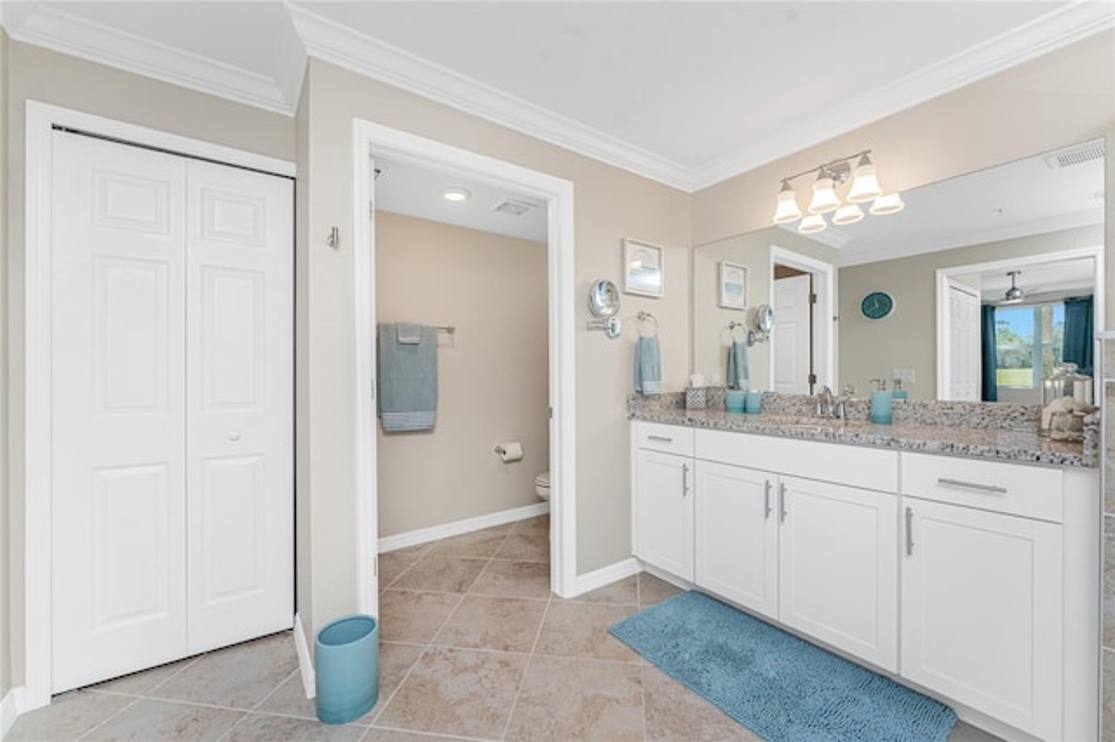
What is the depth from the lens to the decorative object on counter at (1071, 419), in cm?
155.9
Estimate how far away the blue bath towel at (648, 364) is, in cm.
252.5
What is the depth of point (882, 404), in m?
2.074
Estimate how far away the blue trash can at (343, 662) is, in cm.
152.1
